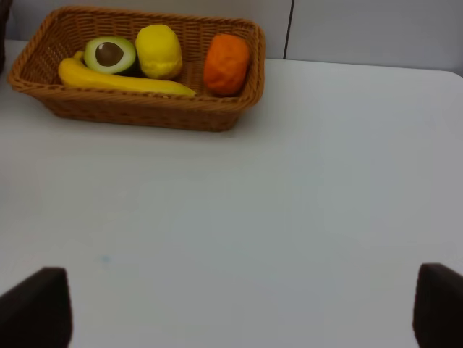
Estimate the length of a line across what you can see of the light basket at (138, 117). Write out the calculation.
Actual size ≈ 29.5 cm
Opposite edges: (17, 58), (264, 78)
Size in pixels = √((264 − 17)² + (78 − 58)²) = 248 px
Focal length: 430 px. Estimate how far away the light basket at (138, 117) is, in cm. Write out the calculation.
Depth = focal length × actual size ÷ size in pixels = 430 × 29.5 ÷ 248 = 51.1 cm
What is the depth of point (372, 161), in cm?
53.6
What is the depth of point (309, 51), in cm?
66.8
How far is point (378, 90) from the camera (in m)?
0.637
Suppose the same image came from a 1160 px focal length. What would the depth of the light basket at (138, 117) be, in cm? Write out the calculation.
Depth = focal length × actual size ÷ size in pixels = 1160 × 29.5 ÷ 248 = 138.0 cm
